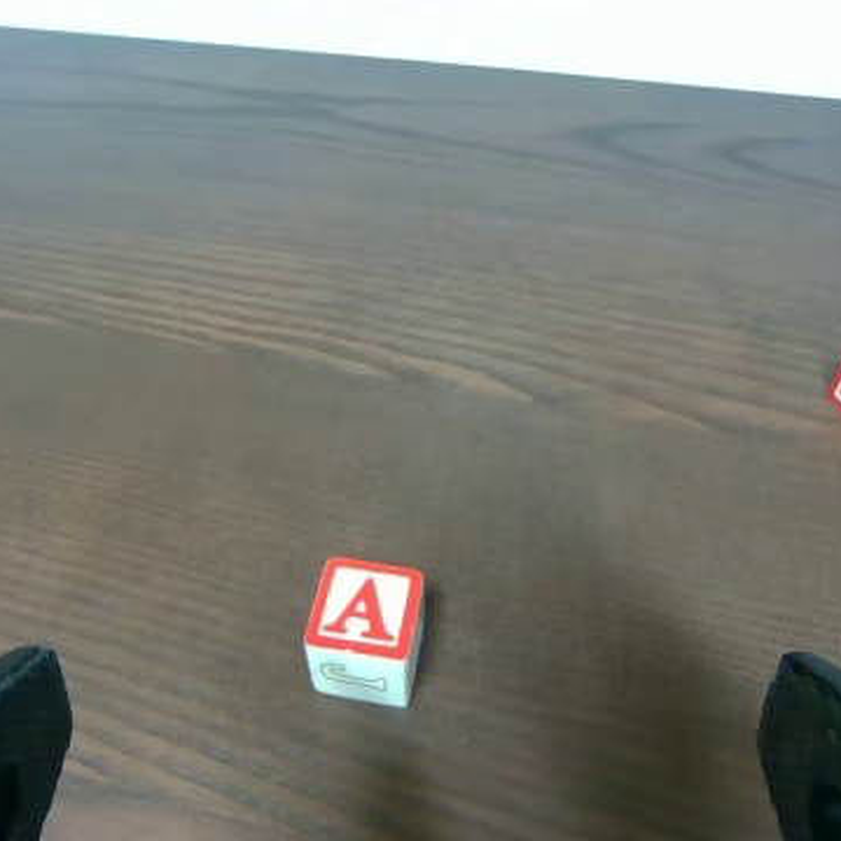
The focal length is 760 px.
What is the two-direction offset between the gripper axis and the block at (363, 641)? Left by 1.2 cm / down by 7.6 cm
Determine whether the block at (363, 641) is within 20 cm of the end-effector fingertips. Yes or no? Yes
